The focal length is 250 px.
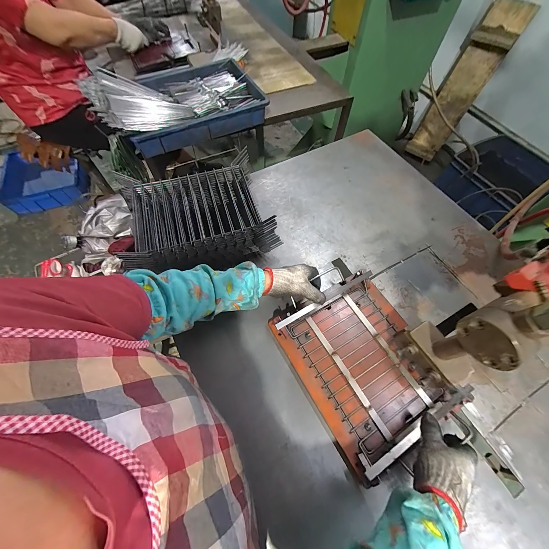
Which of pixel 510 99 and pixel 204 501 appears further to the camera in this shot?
pixel 510 99

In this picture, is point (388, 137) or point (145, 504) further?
point (388, 137)

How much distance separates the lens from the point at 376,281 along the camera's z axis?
56.8 centimetres

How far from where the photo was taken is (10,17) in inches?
29.03

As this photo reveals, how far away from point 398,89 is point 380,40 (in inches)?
13.51

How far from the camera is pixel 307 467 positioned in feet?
1.322

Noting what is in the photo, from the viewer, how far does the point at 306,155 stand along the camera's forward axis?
2.506ft

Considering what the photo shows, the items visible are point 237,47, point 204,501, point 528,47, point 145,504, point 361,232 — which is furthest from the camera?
point 528,47

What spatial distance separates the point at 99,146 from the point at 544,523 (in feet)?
5.318

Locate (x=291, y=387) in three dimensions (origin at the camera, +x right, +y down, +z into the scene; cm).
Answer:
(3.2, 21.2, 46.2)

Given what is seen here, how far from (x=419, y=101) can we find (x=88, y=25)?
88.36 inches

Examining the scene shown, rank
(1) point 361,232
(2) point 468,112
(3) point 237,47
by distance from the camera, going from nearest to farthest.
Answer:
(1) point 361,232 < (3) point 237,47 < (2) point 468,112

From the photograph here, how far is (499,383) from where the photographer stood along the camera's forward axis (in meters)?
0.469

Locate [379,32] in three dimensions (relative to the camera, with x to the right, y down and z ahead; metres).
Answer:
(0.540, -1.240, 1.261)

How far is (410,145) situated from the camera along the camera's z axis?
6.573ft

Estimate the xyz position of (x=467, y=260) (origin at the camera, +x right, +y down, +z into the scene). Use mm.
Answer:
(466, -34, 594)

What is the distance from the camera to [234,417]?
0.427 metres

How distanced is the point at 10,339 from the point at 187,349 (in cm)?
29.8

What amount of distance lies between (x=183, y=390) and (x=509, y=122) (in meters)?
2.487

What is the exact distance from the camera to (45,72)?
2.920 ft

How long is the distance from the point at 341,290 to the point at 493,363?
10.51 inches

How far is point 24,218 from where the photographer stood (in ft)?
5.596

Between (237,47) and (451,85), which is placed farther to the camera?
(451,85)
